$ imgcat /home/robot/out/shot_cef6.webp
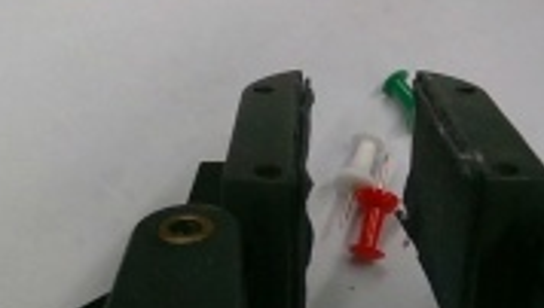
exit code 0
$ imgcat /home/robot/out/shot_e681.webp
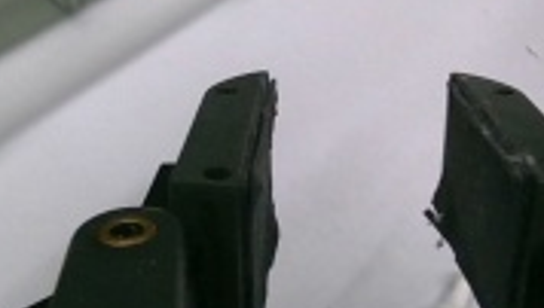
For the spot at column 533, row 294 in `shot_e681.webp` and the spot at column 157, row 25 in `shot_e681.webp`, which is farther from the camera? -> the spot at column 157, row 25 in `shot_e681.webp`
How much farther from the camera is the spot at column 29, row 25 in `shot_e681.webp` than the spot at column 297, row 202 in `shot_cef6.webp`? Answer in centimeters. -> 9.0 cm
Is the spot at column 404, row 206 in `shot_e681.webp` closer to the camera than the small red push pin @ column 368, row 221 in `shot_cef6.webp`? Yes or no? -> no
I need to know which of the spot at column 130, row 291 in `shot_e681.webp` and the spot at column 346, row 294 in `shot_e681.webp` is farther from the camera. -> the spot at column 346, row 294 in `shot_e681.webp`
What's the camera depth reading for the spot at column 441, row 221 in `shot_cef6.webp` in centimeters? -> 8.8 cm
